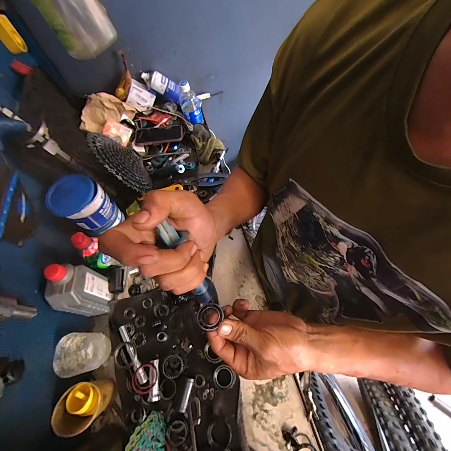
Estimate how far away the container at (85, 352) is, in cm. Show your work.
Edges: (53, 354), (110, 354)
Actual size ≈ 11.6 cm
Size in pixels = 110 - 53 = 57 px
Focal length ≈ 210 px
Distance = focal length × actual size / size in pixels = 210 × 11.6 / 57 = 42.7 cm
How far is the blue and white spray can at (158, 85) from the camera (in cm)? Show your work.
Edges: (141, 73), (179, 96)
Actual size ≈ 15.5 cm
Size in pixels = √((179 - 141)² + (96 - 73)²) = 44 px
Distance = focal length × actual size / size in pixels = 210 × 15.5 / 44 = 74.0 cm
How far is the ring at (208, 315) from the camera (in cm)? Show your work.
Edges: (210, 304), (210, 332)
Actual size ≈ 3.3 cm
Size in pixels = 332 - 304 = 28 px
Distance = focal length × actual size / size in pixels = 210 × 3.3 / 28 = 24.8 cm
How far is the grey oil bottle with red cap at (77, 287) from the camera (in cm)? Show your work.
Edges: (44, 293), (111, 294)
Actual size ≈ 14.0 cm
Size in pixels = √((111 - 44)² + (294 - 293)²) = 67 px
Distance = focal length × actual size / size in pixels = 210 × 14.0 / 67 = 43.9 cm
